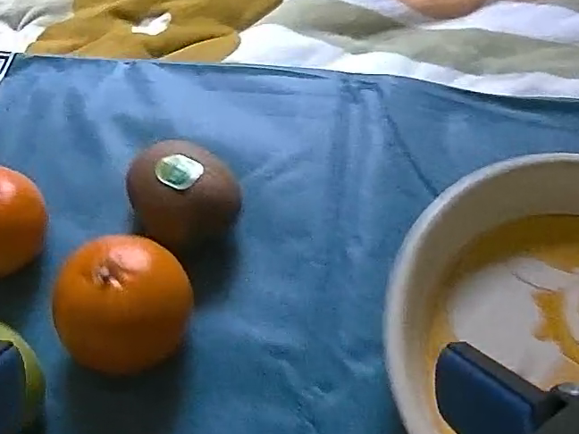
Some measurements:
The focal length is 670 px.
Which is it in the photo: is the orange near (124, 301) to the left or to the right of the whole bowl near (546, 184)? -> left
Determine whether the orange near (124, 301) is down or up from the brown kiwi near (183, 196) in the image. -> down
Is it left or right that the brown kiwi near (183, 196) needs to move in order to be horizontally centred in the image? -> right
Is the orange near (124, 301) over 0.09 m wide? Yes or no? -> no
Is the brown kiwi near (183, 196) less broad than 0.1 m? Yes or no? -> yes
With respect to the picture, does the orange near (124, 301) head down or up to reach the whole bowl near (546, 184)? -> up
